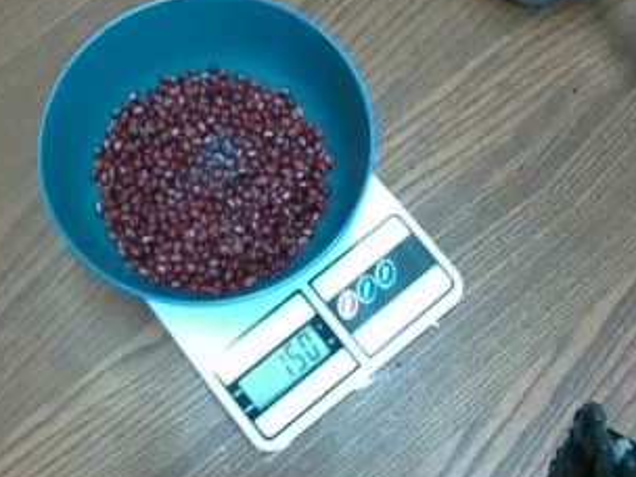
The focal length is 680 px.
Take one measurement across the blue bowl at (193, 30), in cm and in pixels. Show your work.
Actual size ≈ 16.9 cm
Edges: (38, 148), (373, 148)
Size in the image = 373 - 38 = 335 px
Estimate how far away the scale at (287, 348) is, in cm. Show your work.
Actual size ≈ 15.3 cm
Edges: (205, 382), (417, 225)
Size in the image = √((417 - 205)² + (382 - 225)²) = 264 px
Depth = focal length × actual size / size in the image = 680 × 15.3 / 264 = 39.4 cm
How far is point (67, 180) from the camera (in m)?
0.360
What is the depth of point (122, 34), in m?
0.366
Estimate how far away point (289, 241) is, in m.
0.369
